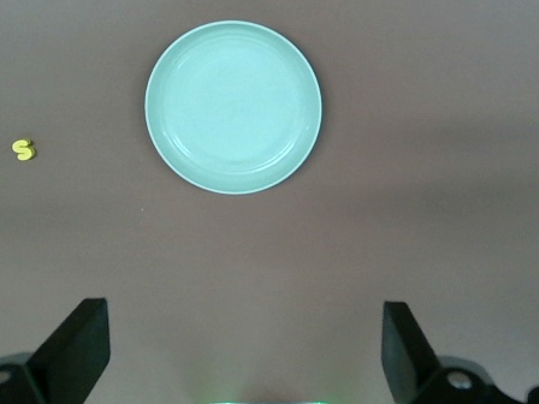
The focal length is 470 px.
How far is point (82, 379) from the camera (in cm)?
13.0
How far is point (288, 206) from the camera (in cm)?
58.4
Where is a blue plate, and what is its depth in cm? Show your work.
Position in the image: (234, 93)
Edges: (146, 107), (320, 107)
Size in the image = 320 - 146 = 174 px
Actual size: about 19.7 cm
Depth = focal length * actual size / size in the image = 470 * 19.7 / 174 = 53.2 cm
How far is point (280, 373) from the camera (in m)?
0.652
